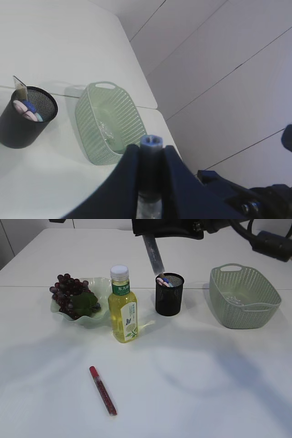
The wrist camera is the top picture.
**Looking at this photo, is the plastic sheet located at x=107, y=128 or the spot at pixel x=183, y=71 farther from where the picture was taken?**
the spot at pixel x=183, y=71

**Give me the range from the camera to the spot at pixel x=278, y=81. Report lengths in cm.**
approx. 115.0 cm

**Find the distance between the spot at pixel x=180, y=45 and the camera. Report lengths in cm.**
approx. 156.8 cm

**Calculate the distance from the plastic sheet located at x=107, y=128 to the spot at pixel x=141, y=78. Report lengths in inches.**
approx. 17.5 in

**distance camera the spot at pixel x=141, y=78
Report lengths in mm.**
approx. 1008 mm

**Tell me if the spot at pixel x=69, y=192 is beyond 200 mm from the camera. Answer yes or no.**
yes

